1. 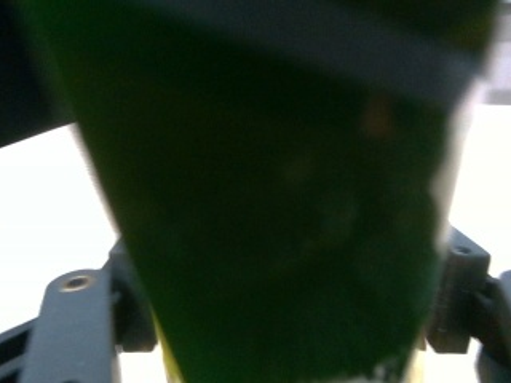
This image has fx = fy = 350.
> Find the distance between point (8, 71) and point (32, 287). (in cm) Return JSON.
{"value_cm": 59.4}
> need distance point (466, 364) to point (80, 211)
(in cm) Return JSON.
{"value_cm": 28.9}
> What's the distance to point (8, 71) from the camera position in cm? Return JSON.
{"value_cm": 63.0}
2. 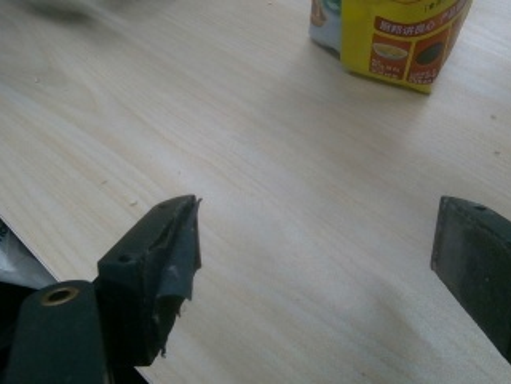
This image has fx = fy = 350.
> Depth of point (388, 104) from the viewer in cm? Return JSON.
{"value_cm": 16.6}
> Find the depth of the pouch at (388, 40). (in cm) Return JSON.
{"value_cm": 14.7}
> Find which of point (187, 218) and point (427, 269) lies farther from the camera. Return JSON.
{"value": "point (427, 269)"}
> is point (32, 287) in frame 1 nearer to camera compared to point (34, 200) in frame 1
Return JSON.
{"value": true}
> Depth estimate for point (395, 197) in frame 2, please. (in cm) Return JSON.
{"value_cm": 14.0}
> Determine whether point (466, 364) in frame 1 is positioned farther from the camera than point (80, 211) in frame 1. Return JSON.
{"value": false}
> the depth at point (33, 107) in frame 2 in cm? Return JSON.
{"value_cm": 18.9}
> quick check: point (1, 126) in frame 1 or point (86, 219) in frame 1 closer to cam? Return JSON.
{"value": "point (86, 219) in frame 1"}
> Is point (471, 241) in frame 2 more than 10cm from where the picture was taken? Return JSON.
{"value": false}
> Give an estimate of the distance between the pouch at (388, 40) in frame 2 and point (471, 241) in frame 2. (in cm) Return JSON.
{"value_cm": 10.4}
